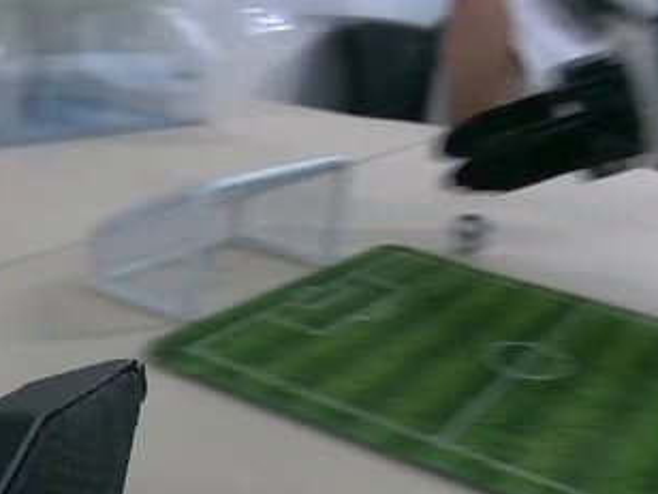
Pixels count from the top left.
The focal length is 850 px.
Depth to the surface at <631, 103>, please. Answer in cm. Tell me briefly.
The distance between the lens and the surface at <631, 103> is 41.0 cm.

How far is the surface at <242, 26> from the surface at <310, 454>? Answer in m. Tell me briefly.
From the surface at <242, 26> to the surface at <310, 454> it is 0.562 m.

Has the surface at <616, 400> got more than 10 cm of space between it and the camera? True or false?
True

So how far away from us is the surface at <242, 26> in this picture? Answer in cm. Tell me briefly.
The surface at <242, 26> is at a depth of 75.2 cm.

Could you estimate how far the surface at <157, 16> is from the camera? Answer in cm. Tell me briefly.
Relative to the camera, the surface at <157, 16> sits at a depth of 68.5 cm.

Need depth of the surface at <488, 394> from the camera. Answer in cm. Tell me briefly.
The range from the camera to the surface at <488, 394> is 29.8 cm.

